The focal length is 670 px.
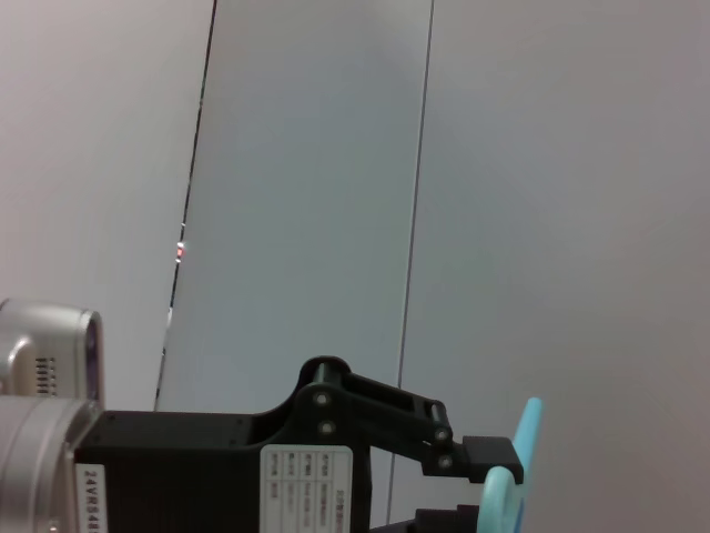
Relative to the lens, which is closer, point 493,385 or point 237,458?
point 237,458

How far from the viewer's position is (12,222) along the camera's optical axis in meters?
0.751

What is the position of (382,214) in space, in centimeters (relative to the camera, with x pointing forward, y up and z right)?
(67.3, 5.4, 2.0)

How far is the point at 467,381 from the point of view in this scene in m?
0.570

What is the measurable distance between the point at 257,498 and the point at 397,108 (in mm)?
544

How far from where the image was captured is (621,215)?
1.671ft

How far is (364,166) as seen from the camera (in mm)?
705

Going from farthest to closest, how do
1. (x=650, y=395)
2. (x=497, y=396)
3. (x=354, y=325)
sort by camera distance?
(x=354, y=325) → (x=497, y=396) → (x=650, y=395)

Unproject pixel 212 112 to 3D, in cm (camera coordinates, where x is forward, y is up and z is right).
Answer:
(92.0, 21.2, -20.5)

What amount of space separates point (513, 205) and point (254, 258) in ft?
1.121

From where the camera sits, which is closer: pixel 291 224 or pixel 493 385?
pixel 493 385

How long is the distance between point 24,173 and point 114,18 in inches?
9.12

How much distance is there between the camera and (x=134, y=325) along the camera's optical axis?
854 millimetres

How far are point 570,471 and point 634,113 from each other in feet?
0.899

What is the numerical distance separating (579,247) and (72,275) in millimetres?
578

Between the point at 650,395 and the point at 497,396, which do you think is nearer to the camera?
the point at 650,395

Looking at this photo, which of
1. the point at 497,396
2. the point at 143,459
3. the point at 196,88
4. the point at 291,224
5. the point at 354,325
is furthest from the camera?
the point at 196,88

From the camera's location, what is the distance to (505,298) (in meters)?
0.561

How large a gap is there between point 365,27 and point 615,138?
34.2 centimetres

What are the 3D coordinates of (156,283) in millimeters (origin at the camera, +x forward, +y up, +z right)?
(877, -20, -267)

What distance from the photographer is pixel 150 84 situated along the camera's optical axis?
878 mm

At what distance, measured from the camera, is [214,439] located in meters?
0.208

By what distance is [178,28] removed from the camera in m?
0.915
